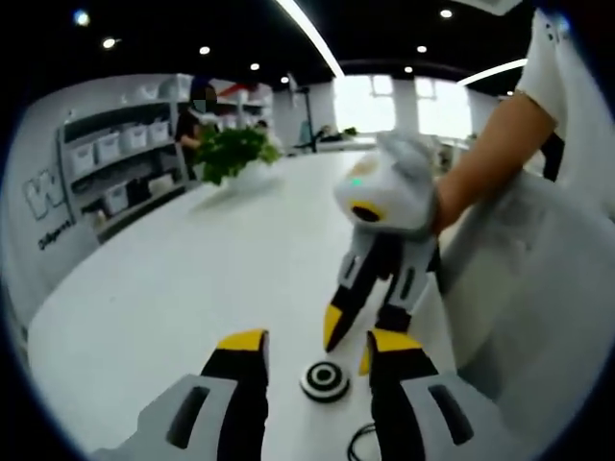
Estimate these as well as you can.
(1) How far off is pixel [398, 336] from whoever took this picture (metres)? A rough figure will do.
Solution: 0.09 metres
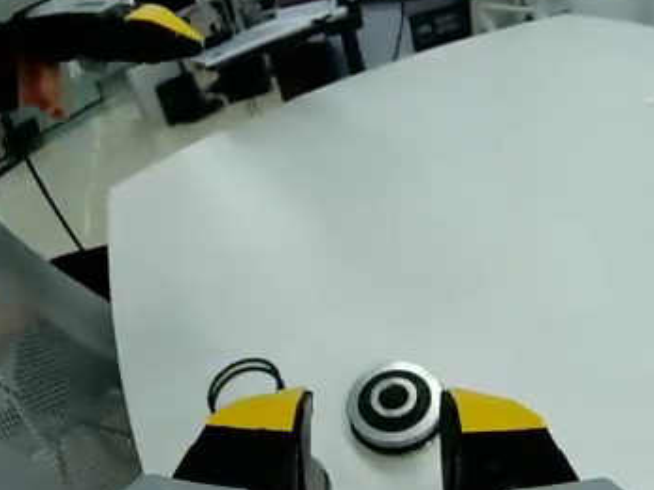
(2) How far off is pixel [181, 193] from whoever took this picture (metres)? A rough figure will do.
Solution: 0.41 metres
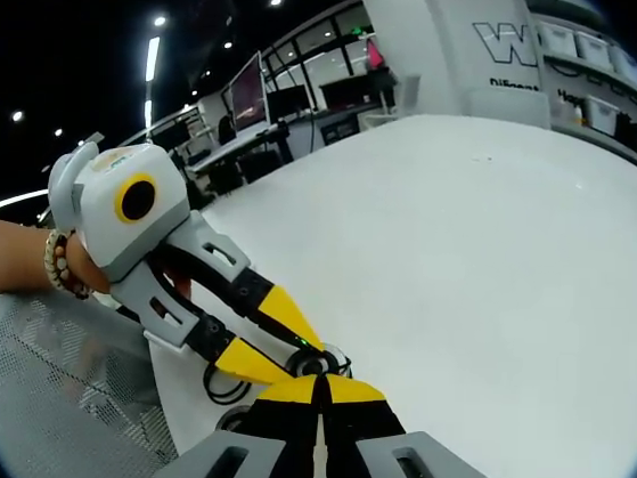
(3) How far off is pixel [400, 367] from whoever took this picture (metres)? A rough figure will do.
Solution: 0.13 metres
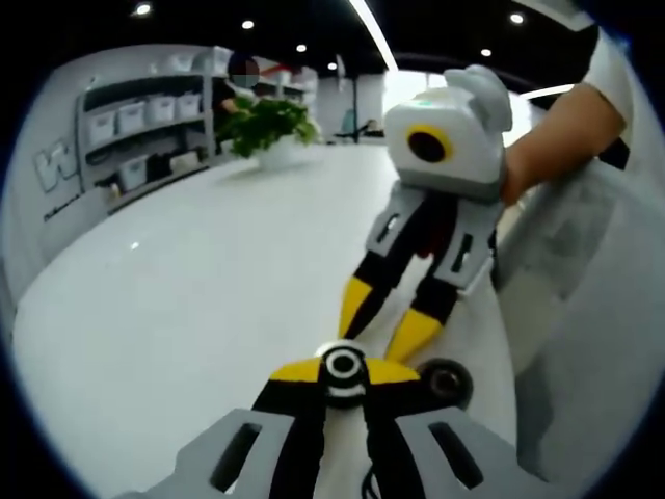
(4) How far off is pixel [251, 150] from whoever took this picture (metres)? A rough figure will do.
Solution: 0.66 metres
